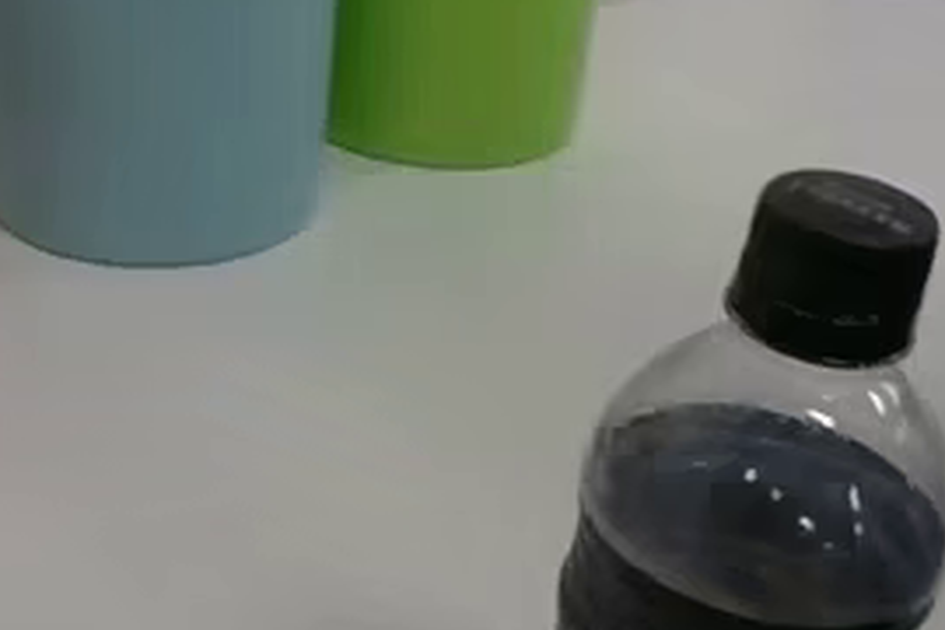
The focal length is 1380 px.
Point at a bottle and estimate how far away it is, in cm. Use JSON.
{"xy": [740, 579], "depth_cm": 23.6}
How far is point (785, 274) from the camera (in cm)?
22.5
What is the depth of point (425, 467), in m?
0.464
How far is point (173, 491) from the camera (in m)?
0.445
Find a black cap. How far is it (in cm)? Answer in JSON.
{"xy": [827, 267], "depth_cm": 22.0}
